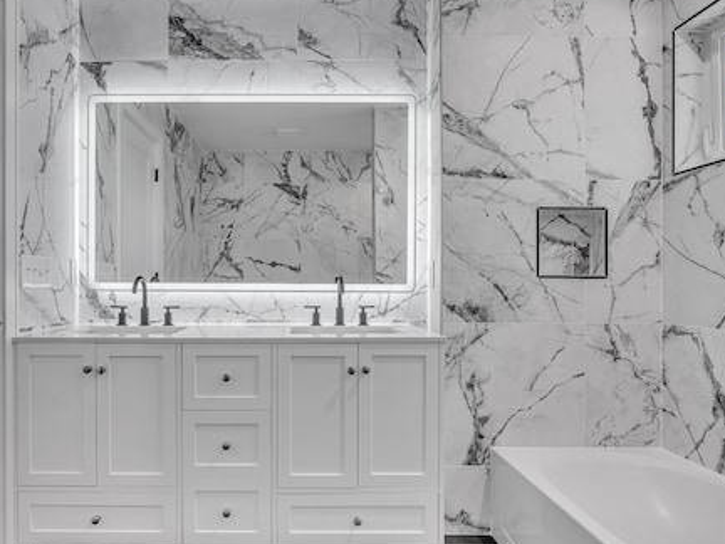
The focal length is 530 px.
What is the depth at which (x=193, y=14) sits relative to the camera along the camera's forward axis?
2.39m

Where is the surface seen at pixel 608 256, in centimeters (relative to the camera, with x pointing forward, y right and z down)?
(237, 101, -6)

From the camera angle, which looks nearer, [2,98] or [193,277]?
[2,98]

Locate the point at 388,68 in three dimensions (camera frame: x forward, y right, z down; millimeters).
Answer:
(2504, 108, -945)

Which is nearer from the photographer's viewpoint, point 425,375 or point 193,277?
point 425,375

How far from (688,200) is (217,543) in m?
2.19

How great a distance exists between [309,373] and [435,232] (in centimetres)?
90

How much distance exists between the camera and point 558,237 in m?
2.38

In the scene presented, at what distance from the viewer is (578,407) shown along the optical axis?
2.34 m

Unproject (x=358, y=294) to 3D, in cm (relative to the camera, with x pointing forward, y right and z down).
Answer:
(248, -3, 11)

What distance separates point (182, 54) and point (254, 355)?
149 cm

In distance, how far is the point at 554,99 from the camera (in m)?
2.36

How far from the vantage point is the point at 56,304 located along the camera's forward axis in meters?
2.05

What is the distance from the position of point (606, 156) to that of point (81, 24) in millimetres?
2412

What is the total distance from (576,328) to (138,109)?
2.17 metres

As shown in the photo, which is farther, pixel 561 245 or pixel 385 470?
pixel 561 245

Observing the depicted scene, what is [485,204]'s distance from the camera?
7.59 feet

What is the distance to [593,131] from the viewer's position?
7.79 ft

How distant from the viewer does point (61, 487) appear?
1.73 meters

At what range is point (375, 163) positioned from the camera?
2.48 metres

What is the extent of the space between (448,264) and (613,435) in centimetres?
99
